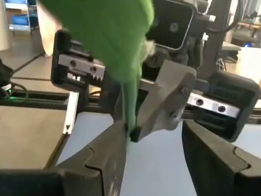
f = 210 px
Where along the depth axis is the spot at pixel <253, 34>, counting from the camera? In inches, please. 170.0 inches
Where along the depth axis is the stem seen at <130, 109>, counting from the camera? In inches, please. 4.3 inches
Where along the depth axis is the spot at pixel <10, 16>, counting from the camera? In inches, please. 162.1 inches
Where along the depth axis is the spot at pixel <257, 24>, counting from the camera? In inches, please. 166.6 inches
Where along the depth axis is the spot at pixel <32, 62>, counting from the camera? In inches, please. 137.9 inches
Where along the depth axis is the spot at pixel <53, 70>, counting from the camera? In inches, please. 7.7 inches
